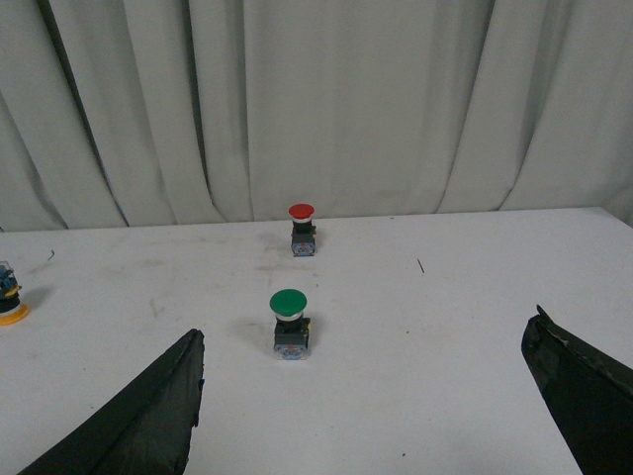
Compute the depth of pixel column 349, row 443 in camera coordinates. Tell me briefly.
About 34.7 cm from the camera.
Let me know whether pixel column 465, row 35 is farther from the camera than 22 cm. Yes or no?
Yes
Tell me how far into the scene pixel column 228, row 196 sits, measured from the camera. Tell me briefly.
The camera is 67.4 cm from pixel column 228, row 196.
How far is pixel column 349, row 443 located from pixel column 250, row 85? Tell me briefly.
Roughly 47.0 cm in a straight line.
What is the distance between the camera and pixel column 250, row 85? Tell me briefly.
Somewhere near 55.8 cm.
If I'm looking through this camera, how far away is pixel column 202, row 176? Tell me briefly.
Pixel column 202, row 176 sits about 63.9 cm away.
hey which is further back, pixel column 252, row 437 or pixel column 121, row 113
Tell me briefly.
Pixel column 121, row 113 is the more distant one.
